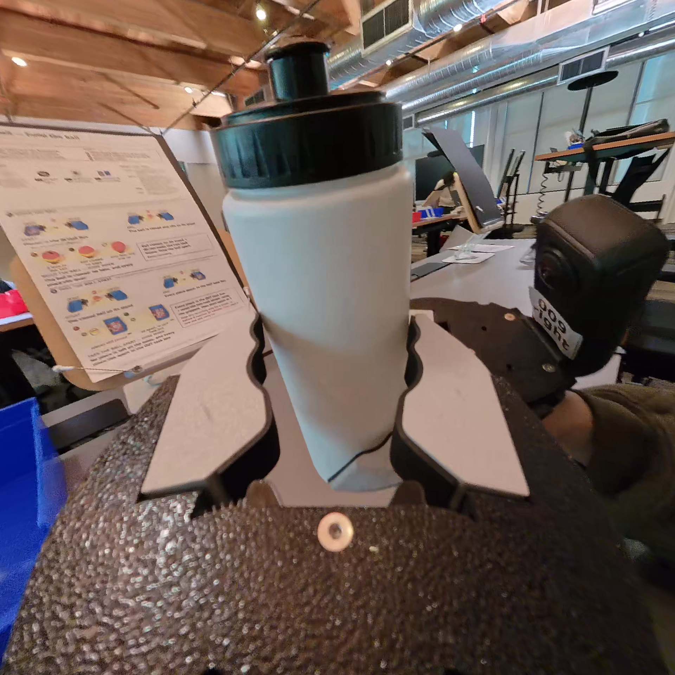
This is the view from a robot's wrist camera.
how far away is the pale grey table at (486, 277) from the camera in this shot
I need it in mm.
around 997 millimeters

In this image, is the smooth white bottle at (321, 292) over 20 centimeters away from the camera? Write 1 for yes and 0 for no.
0

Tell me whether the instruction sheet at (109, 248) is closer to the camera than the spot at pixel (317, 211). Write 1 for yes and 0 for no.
0

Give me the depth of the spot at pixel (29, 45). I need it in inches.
around 135 inches

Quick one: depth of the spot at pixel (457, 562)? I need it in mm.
around 45 millimeters

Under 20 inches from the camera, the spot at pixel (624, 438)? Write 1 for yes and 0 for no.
1

